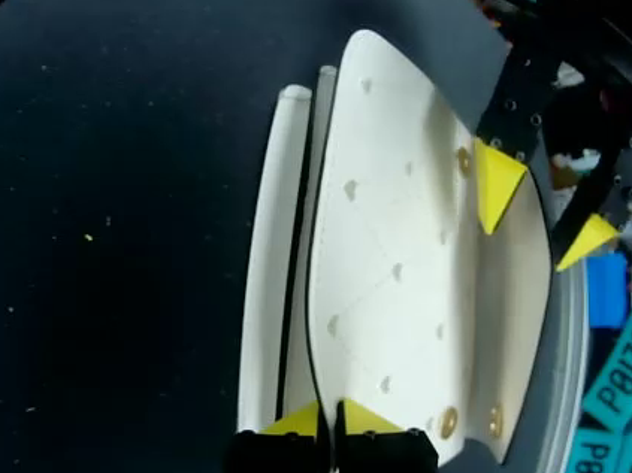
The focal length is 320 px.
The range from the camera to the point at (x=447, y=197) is 16 cm.
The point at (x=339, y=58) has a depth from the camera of 20 cm.
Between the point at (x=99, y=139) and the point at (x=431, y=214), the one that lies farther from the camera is the point at (x=431, y=214).
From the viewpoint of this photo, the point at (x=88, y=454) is 8 cm away.
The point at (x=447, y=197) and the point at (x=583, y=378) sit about 79 cm from each other.
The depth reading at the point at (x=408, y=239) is 14 cm.
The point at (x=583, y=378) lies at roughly 52 cm from the camera.
